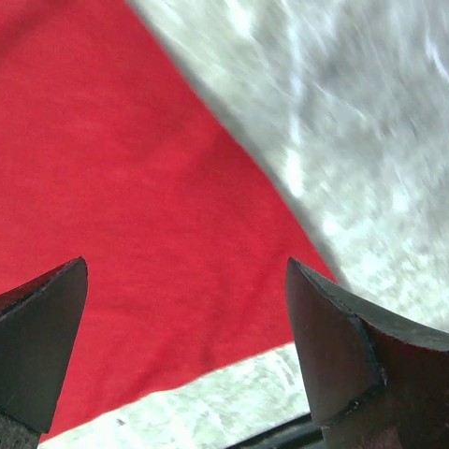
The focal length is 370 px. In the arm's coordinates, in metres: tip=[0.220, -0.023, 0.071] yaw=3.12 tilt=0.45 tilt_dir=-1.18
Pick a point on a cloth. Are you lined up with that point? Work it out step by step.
Cloth: pixel (51, 139)
Where the gripper would land: (211, 205)
Gap right in the picture ~ -0.090 m
Gap up in the picture ~ 0.034 m
Picture right, in the arm's axes = (cos(yaw), sin(yaw)) = (cos(3.12), sin(3.12)) = (-1.000, 0.022)
Picture up, in the arm's axes = (-sin(yaw), cos(yaw)) = (-0.022, -1.000)
Move = gap right * picture right + gap up * picture up = -0.090 * (-1.000, 0.022) + 0.034 * (-0.022, -1.000) = (0.089, -0.036) m
New position = tip + move = (0.220, -0.023) + (0.089, -0.036) = (0.309, -0.059) m
Length of the move = sqrt(0.089**2 + (-0.036)**2) = 0.096 m
Lined up (within 0.02 m)? 0.096 >= 0.02, so no
